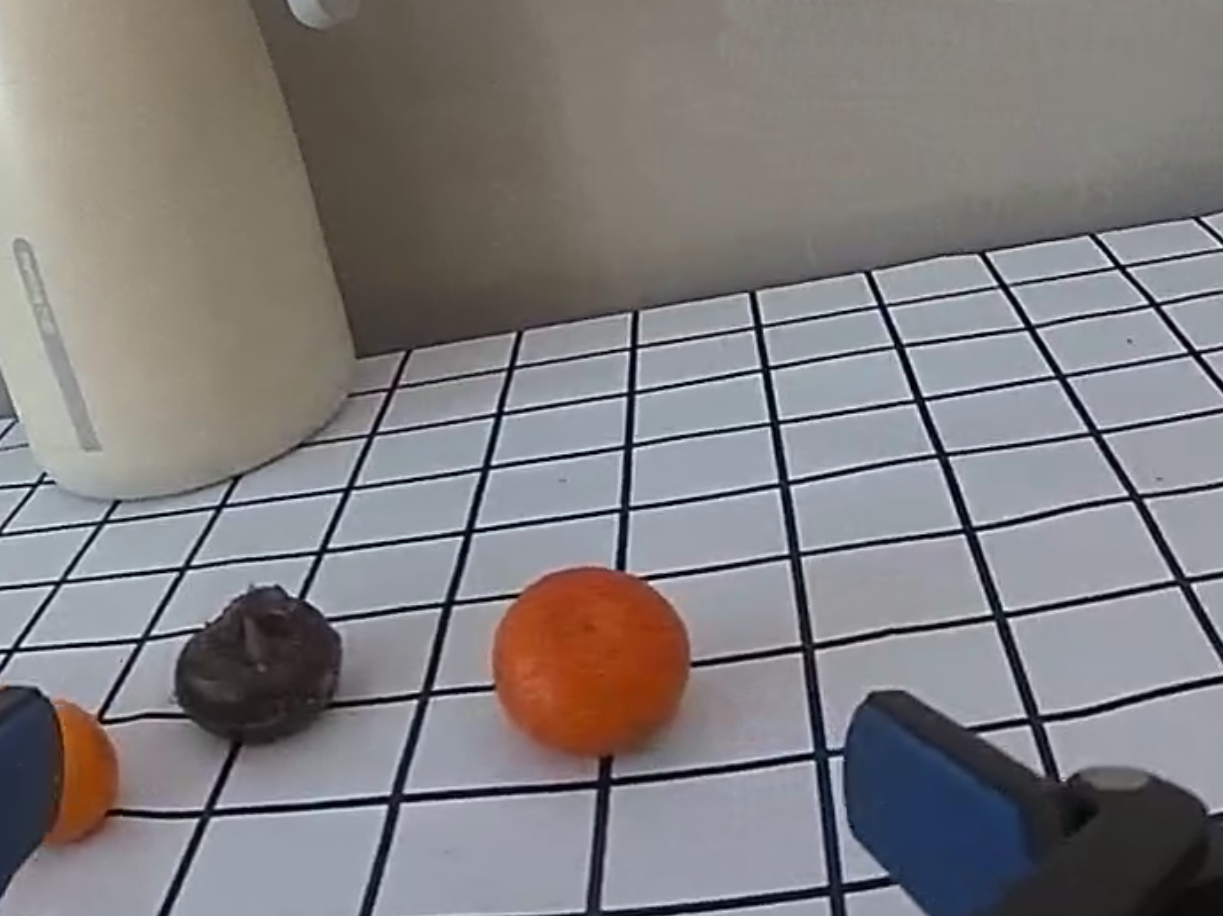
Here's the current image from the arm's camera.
The gripper is over the orange at (584, 647) and must go to the cream thermos jug. Which way across the image should it move, right or left?
Answer: left
After rotating this photo by 360 degrees, is the cream thermos jug to the left or right of the orange at (584, 647)?
Answer: left
To touch the cream thermos jug, would the camera have to travel farther than the orange at (584, 647) is from it?
Answer: yes
For a person standing where the camera is and facing the same way, which hand, right or left, is farther from the dark brown fruit at (260, 671)?
Answer: right
Suppose someone stood far beyond both objects, looking straight back toward the camera. Which would be farther from them, the cream thermos jug or the orange at (584, 647)?
Answer: the orange
